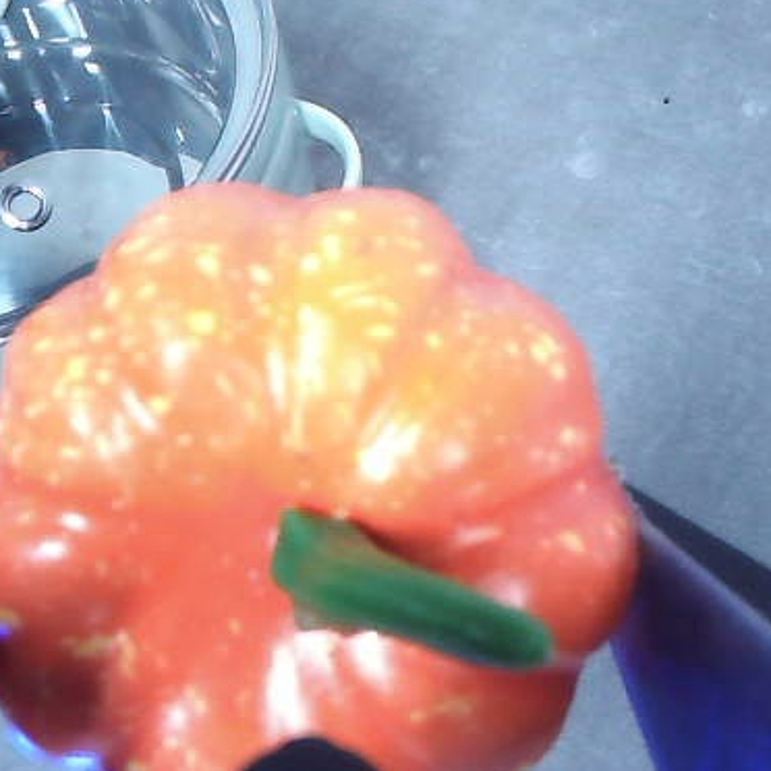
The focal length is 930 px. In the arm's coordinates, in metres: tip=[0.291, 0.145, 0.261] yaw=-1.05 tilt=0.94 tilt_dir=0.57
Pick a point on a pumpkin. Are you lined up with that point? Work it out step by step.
Pumpkin: at (278, 423)
Where the gripper would land if lowered straight down: (293, 496)
Offset right in the image ~ 0.002 m
Offset up in the image ~ -0.011 m, ignoring height (the point only appears above the landing spot because of the viewpoint)
Image right, in the arm's axes = (cos(yaw), sin(yaw)) = (cos(-1.05), sin(-1.05)) = (0.498, -0.867)
Image up, in the arm's axes = (-sin(yaw), cos(yaw)) = (0.867, 0.498)
Move = offset right * image right + offset up * image up = 0.002 * (0.498, -0.867) + (-0.011) * (0.867, 0.498) = (-0.009, -0.007) m
Target = tip + move = (0.291, 0.145) + (-0.009, -0.007) = (0.282, 0.138) m
Length of the move = sqrt((-0.009)**2 + (-0.007)**2) = 0.011 m
Lined up (within 0.02 m)? 0.011 < 0.02, so yes
